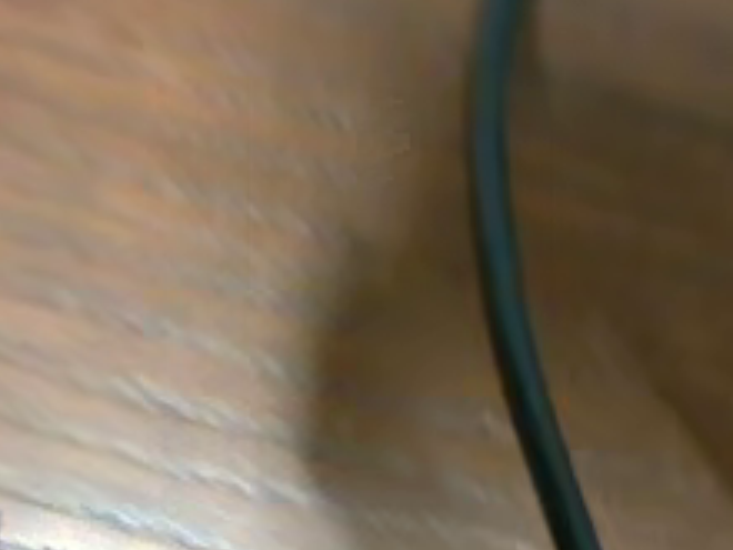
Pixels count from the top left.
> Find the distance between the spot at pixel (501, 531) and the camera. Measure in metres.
0.138m
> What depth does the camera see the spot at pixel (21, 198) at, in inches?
5.7in
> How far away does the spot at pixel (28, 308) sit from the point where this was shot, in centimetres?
14.6cm
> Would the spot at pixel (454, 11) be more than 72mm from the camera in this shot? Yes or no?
yes
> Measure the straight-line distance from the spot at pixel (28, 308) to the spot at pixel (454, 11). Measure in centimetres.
6.6cm
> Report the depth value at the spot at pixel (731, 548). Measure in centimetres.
13.4cm
